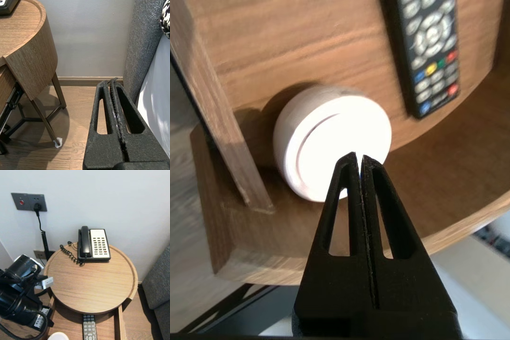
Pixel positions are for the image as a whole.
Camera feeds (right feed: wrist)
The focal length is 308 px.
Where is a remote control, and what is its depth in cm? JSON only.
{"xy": [430, 51], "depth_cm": 23.9}
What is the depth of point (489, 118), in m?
0.279
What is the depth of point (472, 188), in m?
0.244
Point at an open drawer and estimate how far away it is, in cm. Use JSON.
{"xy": [220, 113], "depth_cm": 14.7}
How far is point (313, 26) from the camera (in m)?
0.210
